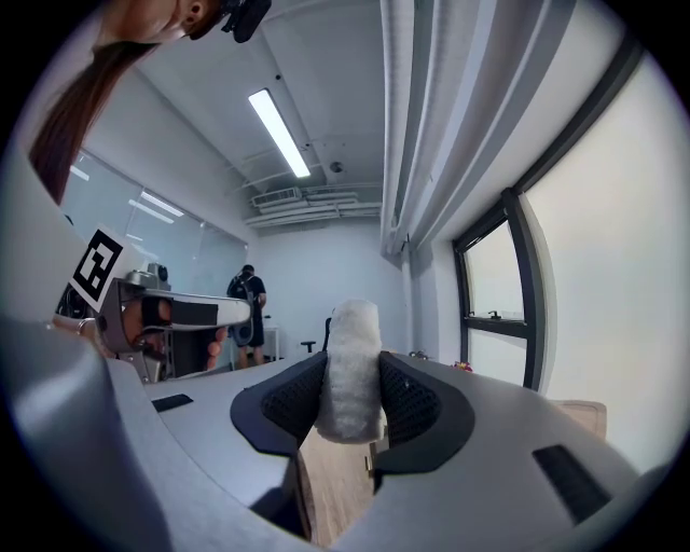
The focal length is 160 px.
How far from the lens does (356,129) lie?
5.665ft

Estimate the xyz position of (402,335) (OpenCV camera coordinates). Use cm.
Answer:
(84.7, 104.3, 256.8)

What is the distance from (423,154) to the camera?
32.32 inches

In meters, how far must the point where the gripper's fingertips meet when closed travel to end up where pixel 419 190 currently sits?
1.35

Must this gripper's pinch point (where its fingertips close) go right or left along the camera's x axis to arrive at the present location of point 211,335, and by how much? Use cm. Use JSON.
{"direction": "left", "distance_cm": 14.1}

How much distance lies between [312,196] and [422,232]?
1.96m

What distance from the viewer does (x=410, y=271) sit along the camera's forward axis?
2.30 meters

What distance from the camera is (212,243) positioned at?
7.298 ft

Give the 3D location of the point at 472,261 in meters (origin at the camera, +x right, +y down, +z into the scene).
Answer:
(1.180, -0.122, 1.379)

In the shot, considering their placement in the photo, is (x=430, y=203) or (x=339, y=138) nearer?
(x=430, y=203)

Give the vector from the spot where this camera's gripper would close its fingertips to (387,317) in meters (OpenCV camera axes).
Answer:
(0.606, 0.688, 2.560)

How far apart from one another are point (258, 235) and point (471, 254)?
3.92 meters

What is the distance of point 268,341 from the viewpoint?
2.84 m

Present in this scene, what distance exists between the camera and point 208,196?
1996 millimetres

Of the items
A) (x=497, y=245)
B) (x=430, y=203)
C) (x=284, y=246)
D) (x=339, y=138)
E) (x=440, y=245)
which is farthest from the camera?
(x=284, y=246)

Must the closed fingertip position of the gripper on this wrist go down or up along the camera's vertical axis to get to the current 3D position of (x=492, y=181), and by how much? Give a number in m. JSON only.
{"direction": "up", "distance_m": 0.607}

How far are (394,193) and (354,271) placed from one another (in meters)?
1.81

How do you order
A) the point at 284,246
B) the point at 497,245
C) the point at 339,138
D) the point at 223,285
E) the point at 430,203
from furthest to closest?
the point at 284,246, the point at 223,285, the point at 339,138, the point at 430,203, the point at 497,245

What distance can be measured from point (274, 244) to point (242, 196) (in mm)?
1213

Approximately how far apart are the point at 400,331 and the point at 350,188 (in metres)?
2.64

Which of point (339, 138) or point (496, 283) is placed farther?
point (339, 138)

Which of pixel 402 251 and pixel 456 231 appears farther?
pixel 402 251

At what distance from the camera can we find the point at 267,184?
9.238ft

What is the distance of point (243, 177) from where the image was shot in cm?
269.9

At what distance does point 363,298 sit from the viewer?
9.137ft

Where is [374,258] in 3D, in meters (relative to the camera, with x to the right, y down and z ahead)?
(0.405, -0.282, 2.895)

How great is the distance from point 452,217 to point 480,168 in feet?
1.62
